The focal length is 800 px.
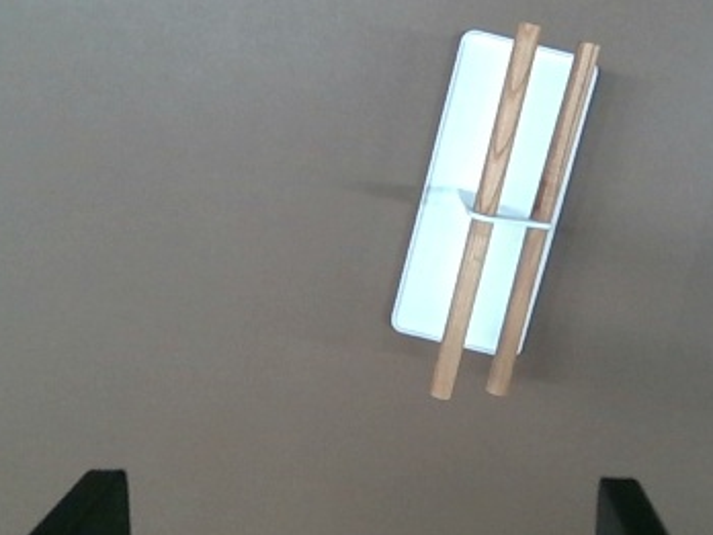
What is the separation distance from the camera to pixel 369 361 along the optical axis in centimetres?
64.8

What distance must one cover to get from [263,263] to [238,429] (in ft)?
0.46

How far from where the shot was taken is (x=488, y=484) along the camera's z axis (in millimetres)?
662

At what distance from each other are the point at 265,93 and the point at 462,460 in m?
0.34

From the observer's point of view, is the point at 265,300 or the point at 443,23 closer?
the point at 443,23

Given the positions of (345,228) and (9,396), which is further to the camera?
(9,396)

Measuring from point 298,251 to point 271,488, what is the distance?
0.20m

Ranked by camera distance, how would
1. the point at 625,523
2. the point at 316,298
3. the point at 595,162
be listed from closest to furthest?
the point at 625,523, the point at 595,162, the point at 316,298

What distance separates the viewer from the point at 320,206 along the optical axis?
62.5cm

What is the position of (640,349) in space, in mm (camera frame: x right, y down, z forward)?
(229, 66, 629)

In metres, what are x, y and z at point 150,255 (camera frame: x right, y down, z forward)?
(-0.162, -0.011, 0.644)

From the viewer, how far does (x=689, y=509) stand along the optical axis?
0.65 meters

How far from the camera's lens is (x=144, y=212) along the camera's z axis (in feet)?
2.09

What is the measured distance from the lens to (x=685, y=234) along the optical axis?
607mm

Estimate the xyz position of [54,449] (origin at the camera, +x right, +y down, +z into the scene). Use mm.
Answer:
(-249, 150, 685)

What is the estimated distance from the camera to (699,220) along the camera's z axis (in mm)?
604

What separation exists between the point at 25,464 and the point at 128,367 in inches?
4.87

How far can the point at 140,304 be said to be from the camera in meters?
0.65

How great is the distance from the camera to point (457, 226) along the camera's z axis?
0.61 meters

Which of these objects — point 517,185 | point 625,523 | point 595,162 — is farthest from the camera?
point 595,162

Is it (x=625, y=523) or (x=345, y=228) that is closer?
(x=625, y=523)

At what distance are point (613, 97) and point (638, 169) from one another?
0.194 feet

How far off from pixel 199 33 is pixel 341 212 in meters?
0.17
